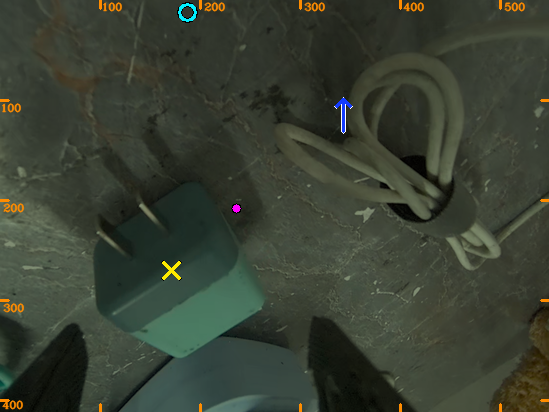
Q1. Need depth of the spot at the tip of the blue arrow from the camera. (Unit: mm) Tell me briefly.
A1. Approximately 114 millimetres.

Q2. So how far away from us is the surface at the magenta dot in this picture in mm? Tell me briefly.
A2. Roughly 122 millimetres from the viewpoint.

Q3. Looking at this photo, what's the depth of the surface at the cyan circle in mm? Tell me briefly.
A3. Depth: 72 millimetres.

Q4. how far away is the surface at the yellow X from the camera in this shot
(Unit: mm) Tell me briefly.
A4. Its depth is about 87 millimetres.

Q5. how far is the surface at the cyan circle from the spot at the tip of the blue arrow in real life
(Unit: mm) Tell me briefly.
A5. Close to 60 millimetres.

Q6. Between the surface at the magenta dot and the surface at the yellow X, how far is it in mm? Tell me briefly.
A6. Roughly 40 millimetres.

